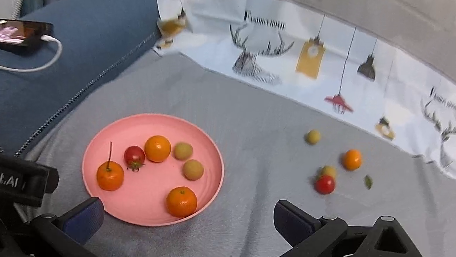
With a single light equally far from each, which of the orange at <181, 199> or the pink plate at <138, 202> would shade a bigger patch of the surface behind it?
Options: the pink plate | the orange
the pink plate

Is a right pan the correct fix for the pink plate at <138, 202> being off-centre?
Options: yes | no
no

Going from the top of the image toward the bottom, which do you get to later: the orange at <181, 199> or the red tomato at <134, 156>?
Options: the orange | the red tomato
the orange

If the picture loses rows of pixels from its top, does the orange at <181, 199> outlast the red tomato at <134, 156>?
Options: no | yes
yes

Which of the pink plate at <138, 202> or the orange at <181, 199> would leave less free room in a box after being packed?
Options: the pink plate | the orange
the pink plate

